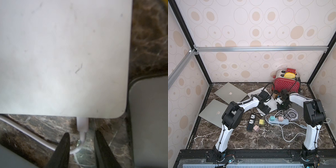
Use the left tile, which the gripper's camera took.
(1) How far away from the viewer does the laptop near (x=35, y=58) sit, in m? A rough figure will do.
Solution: about 0.07 m
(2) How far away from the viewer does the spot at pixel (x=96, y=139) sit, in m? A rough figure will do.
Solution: about 0.09 m
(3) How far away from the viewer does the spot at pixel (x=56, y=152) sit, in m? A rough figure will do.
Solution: about 0.07 m
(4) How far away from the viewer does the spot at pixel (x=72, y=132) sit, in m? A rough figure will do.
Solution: about 0.10 m
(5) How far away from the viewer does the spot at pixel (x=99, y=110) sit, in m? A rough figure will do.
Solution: about 0.07 m
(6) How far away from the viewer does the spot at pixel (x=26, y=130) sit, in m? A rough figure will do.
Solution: about 0.11 m
